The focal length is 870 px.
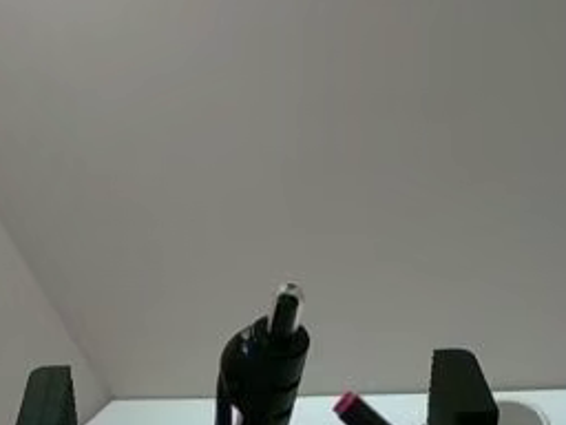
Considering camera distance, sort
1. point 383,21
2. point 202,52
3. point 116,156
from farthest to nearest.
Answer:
point 116,156 → point 202,52 → point 383,21

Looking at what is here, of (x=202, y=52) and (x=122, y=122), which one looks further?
(x=122, y=122)

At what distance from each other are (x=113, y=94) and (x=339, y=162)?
234mm

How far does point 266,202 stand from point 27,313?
43.2cm

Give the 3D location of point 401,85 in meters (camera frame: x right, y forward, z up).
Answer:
(0.076, 0.566, 0.083)

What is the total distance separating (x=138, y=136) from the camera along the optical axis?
76.3 centimetres

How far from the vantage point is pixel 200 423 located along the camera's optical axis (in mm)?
870

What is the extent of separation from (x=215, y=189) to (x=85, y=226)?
22.5 cm

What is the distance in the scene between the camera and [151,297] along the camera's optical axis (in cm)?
89.4

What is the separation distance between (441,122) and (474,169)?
0.037 meters

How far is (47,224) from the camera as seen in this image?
953 millimetres

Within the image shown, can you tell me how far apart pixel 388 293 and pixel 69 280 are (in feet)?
1.459

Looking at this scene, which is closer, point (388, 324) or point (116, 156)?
point (388, 324)

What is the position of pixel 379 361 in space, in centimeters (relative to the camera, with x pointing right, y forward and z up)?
(7.7, 72.7, -12.0)

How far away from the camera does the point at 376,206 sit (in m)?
0.638

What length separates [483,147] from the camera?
55.4 centimetres

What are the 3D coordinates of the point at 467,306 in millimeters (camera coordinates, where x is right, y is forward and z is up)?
(130, 636, -66)

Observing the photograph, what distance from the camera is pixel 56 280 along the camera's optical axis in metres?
1.004

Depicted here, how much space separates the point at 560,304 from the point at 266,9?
278 millimetres

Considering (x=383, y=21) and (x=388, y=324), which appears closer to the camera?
(x=383, y=21)

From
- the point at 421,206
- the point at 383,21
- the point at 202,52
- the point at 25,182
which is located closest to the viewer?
the point at 383,21

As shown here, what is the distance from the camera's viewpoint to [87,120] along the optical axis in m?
0.799

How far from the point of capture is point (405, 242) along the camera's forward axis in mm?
638
